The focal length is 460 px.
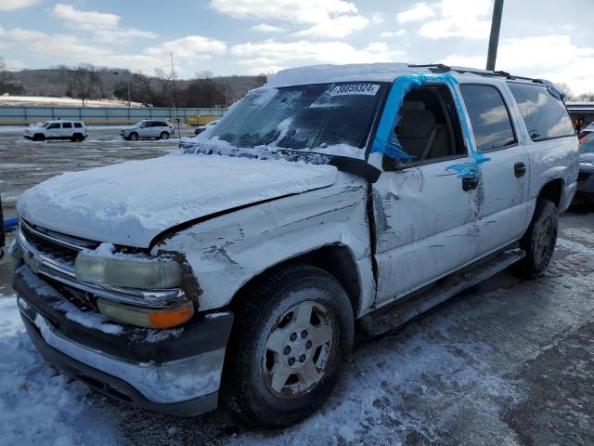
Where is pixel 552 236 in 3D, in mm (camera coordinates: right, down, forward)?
(2683, 141, 4836)

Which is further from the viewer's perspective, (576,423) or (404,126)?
(404,126)

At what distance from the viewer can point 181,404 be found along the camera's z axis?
1.96 m

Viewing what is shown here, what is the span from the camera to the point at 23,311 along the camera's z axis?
2.48 metres

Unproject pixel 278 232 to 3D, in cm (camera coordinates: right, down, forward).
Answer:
(-9, 5, 217)

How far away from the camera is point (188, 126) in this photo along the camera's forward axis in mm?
59469

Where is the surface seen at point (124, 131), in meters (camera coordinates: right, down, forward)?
(-12.67, -6.73, 33.91)

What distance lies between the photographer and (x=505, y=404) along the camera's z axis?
2.68 meters

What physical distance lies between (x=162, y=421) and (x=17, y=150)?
24.8 meters

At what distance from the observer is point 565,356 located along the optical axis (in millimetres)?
3254

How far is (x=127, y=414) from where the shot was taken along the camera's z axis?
2.50m

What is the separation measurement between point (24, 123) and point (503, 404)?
58043 mm

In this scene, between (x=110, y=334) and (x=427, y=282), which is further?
(x=427, y=282)

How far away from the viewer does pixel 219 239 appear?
196cm

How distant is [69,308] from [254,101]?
7.25 ft

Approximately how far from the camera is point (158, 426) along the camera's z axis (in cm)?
243

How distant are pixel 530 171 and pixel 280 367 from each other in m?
3.01

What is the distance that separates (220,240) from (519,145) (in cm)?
310

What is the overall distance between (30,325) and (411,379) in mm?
2217

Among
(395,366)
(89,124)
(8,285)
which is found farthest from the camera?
(89,124)

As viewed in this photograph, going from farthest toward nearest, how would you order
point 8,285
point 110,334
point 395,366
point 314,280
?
point 8,285 → point 395,366 → point 314,280 → point 110,334

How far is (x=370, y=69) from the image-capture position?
3334 millimetres
